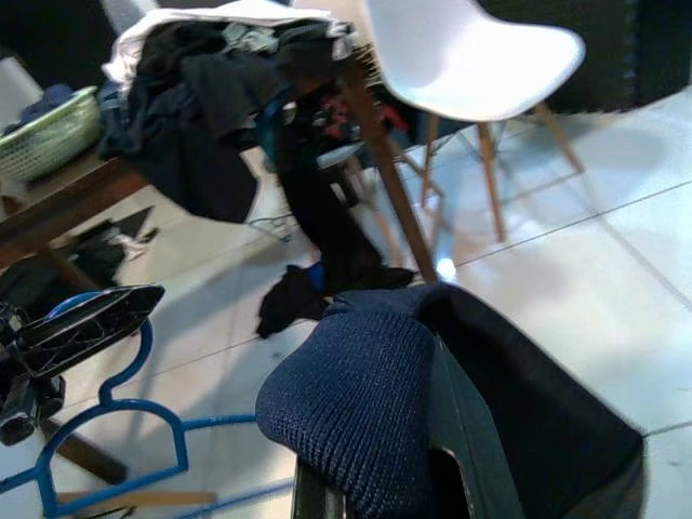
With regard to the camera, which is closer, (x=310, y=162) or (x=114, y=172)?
(x=114, y=172)

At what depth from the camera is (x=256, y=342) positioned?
1327mm

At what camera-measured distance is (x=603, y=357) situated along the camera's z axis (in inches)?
34.38

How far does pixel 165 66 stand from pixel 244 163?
0.700 ft

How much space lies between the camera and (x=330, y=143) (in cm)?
117.0

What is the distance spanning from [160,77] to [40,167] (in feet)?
1.026

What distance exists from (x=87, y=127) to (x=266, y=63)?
401 millimetres

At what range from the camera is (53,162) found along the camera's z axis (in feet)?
2.845

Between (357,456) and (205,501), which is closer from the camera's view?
(357,456)

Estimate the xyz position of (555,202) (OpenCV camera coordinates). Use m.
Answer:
(0.592, -0.147, 1.249)

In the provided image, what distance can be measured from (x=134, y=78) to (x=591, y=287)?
3.446ft

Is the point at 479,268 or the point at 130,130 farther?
the point at 479,268

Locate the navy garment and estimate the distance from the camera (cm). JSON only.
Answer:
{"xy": [368, 407], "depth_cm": 6.7}

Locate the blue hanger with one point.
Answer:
[103,431]

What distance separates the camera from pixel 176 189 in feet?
2.606

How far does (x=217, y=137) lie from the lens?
75.7cm

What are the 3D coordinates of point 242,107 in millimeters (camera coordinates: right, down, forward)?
(-182, -254, 759)

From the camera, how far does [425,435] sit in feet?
0.221

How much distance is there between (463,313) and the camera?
0.417 ft
